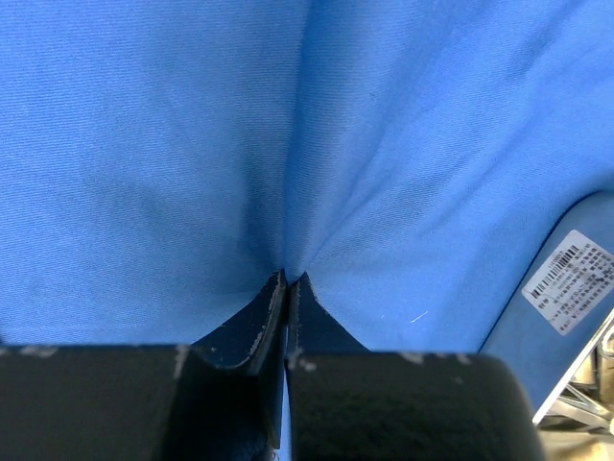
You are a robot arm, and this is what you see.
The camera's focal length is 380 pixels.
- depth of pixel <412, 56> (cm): 10
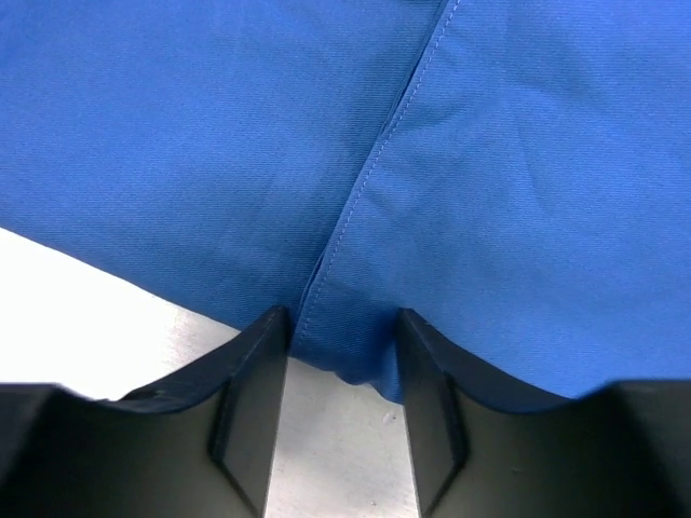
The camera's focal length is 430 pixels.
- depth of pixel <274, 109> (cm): 14
